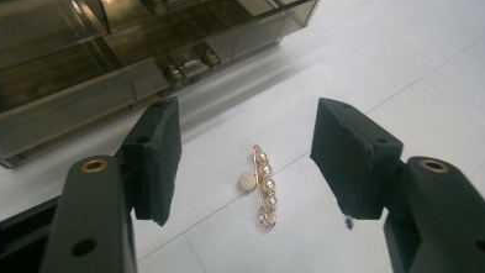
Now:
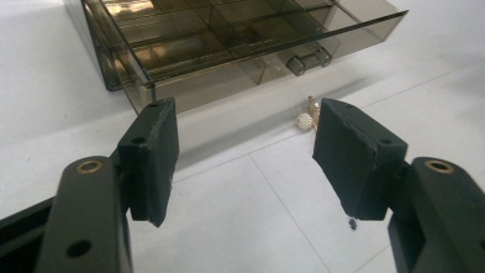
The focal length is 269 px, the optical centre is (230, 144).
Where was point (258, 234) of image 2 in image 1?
out of view
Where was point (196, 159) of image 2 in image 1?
hidden
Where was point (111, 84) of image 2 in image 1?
[12, 163]
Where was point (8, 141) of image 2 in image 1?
out of view
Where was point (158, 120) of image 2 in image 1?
on the gripper
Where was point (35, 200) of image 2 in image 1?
out of view
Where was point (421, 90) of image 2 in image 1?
[382, 111]
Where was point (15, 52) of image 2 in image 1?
out of view
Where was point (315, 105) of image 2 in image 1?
[261, 157]
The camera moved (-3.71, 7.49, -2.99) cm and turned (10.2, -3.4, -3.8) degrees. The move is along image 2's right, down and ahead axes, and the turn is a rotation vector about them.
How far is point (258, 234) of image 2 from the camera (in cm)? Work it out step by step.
Match in image 1: out of view, so can't triangulate
Depth by eye: about 15.2 cm
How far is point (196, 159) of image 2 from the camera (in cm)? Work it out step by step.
Match in image 1: hidden, so can't triangulate
Depth by eye: about 17.4 cm
